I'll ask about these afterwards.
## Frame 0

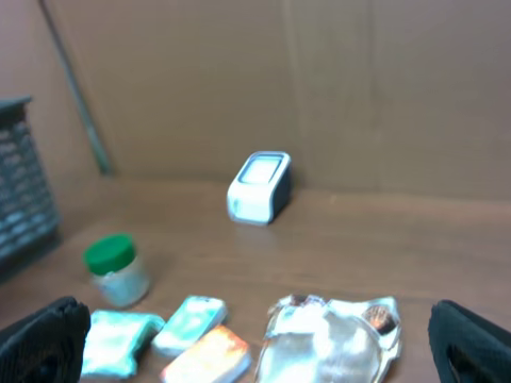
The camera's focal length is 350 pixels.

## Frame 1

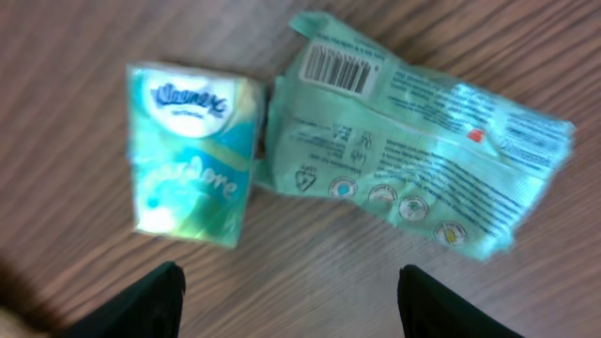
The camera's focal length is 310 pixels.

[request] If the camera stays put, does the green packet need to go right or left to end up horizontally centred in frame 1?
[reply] Left
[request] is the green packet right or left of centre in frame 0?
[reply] Left
